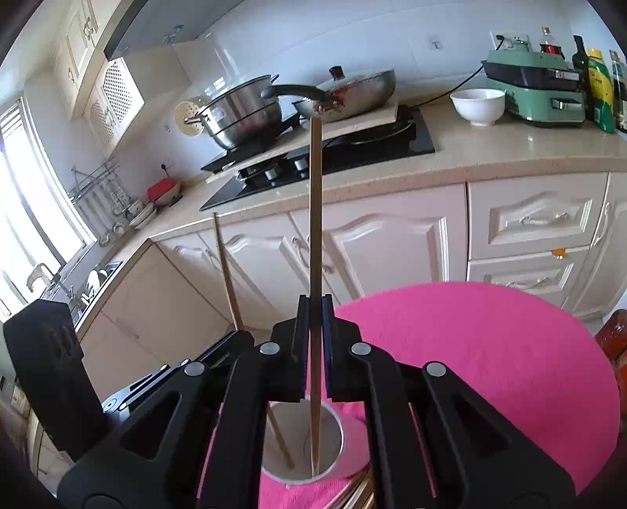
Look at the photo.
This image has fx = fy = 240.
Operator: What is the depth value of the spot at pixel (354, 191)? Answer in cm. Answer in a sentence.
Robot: The distance from the camera to the spot at pixel (354, 191) is 47.1 centimeters.
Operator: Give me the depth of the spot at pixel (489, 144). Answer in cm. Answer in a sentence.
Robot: The spot at pixel (489, 144) is at a depth of 37.2 centimeters.
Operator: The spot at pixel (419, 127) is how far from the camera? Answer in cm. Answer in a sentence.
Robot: Seen from the camera, the spot at pixel (419, 127) lies at a depth of 54.9 centimeters.
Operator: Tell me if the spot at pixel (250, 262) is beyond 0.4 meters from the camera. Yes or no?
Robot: yes
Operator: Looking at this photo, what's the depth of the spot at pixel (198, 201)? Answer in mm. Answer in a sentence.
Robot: From the viewpoint of this photo, the spot at pixel (198, 201) is 934 millimeters away.
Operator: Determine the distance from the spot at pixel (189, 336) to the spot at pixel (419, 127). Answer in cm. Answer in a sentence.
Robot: The direct distance between the spot at pixel (189, 336) and the spot at pixel (419, 127) works out to 134.3 centimeters.
